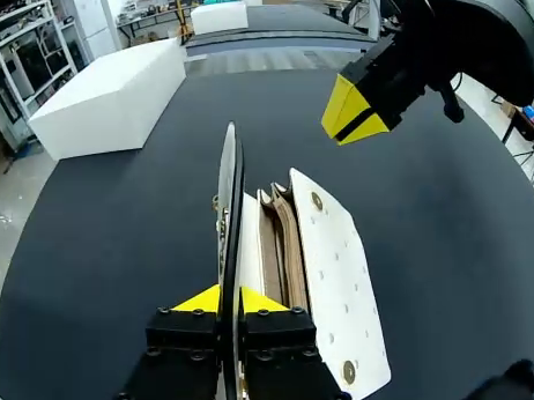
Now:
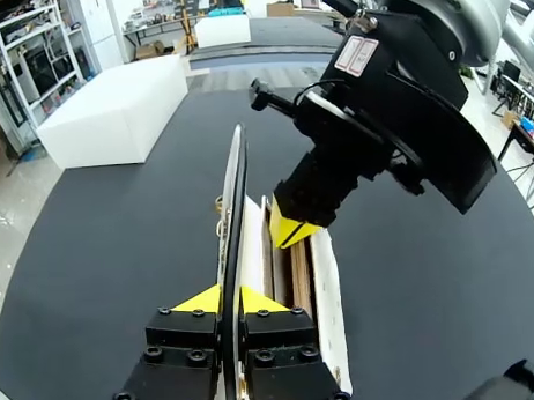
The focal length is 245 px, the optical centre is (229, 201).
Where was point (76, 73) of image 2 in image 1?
[71, 67]
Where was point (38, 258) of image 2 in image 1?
[33, 254]
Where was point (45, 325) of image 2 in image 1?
[41, 326]
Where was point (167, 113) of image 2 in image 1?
[164, 98]
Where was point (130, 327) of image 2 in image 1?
[127, 326]
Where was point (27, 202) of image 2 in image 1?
[24, 199]
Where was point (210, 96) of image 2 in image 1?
[209, 80]
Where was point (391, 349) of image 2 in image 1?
[411, 340]
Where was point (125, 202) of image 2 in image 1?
[122, 191]
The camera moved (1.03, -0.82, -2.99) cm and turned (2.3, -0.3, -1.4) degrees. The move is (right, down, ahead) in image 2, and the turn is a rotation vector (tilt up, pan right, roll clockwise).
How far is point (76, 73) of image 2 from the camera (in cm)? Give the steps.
Same point in image 1: (71, 67)
Lens distortion: too large to triangulate
Estimated depth ~ 277.1 cm
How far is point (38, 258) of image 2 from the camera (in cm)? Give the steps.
Same point in image 1: (33, 254)
Lens distortion: too large to triangulate
Estimated depth ~ 38.5 cm
